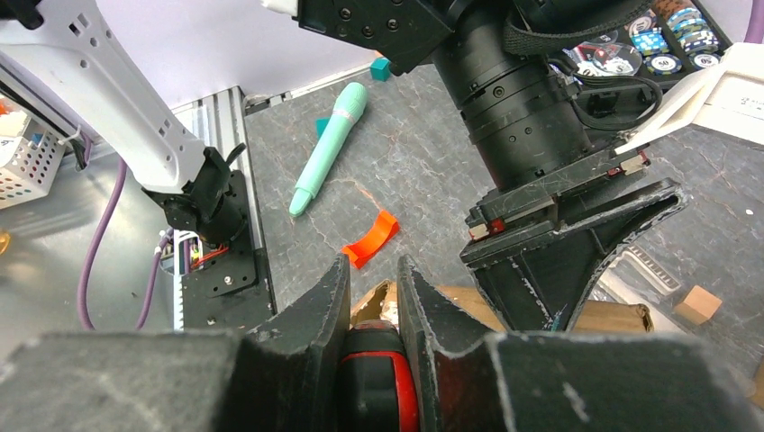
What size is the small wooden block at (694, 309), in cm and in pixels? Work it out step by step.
Real span ≈ 3.4 cm
Endpoints: (686, 320), (709, 292)
Span in pixels = √((709 − 686)² + (320 − 292)²) = 36 px
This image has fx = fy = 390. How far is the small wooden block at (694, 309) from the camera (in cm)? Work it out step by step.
Distance = focal length × real span ÷ span in pixels = 390 × 3.4 ÷ 36 = 36.8 cm
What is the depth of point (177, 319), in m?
0.492
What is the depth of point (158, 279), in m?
0.529
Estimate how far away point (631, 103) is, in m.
0.493
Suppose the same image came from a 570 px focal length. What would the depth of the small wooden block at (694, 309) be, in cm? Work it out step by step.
Distance = focal length × real span ÷ span in pixels = 570 × 3.4 ÷ 36 = 53.8 cm
